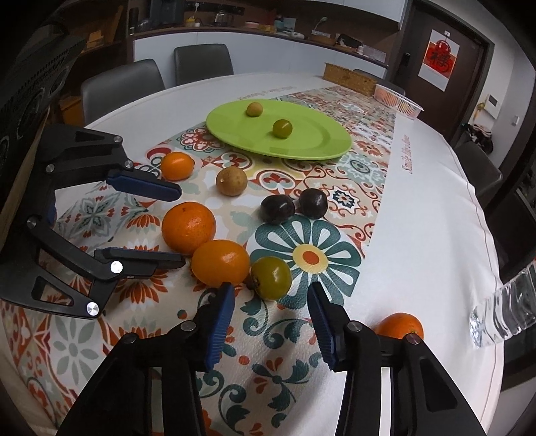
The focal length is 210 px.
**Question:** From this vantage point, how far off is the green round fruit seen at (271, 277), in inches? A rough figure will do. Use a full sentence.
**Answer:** In this image, the depth of the green round fruit seen at (271, 277) is roughly 5 in.

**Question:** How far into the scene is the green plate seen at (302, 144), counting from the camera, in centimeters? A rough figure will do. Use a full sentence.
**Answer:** The distance between the lens and the green plate seen at (302, 144) is 27 cm.

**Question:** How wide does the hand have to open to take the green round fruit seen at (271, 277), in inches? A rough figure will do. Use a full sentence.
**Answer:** The green round fruit seen at (271, 277) measures 1 in across.

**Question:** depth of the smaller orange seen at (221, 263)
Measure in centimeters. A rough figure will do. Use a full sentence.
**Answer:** Measured from the camera, the smaller orange seen at (221, 263) is 12 cm away.

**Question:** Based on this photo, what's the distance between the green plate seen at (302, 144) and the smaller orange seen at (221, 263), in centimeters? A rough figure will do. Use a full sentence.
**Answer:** distance from the green plate seen at (302, 144) to the smaller orange seen at (221, 263) is roughly 21 cm

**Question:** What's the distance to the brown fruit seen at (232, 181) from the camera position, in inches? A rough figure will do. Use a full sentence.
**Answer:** Along the camera's viewing axis, the brown fruit seen at (232, 181) is 7 in out.

